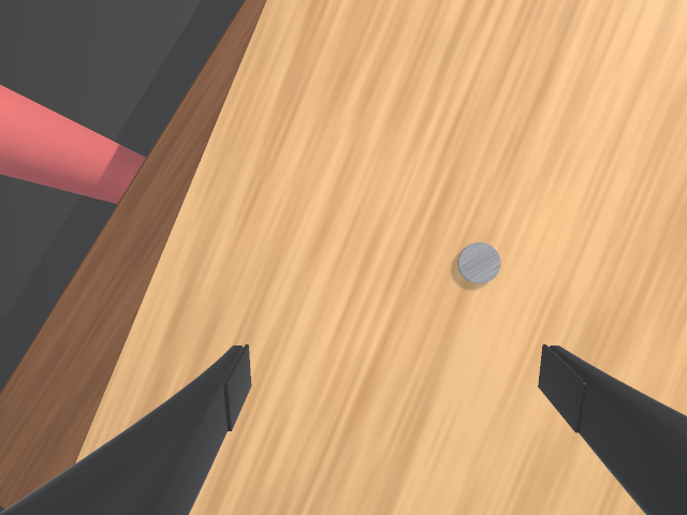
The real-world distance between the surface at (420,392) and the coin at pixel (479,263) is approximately 62 mm.
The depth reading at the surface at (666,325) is 177 mm.
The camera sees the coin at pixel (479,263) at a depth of 180 mm.
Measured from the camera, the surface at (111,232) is 193 mm away.
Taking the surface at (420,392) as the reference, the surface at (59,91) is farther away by 890 mm.
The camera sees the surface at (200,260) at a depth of 189 mm.
